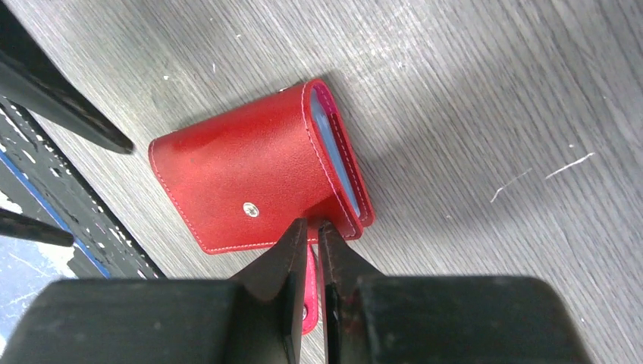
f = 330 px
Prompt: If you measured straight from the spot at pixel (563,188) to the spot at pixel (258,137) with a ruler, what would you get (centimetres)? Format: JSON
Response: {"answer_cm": 12.3}

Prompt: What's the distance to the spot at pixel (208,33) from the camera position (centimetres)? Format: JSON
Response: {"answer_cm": 15.3}

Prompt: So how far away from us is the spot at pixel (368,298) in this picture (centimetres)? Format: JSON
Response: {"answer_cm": 3.7}

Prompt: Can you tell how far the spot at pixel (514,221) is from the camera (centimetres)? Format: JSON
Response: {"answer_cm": 13.8}

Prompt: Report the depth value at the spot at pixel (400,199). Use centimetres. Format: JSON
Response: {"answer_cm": 15.4}

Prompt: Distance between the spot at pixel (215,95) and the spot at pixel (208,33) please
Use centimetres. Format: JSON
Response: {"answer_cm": 2.9}

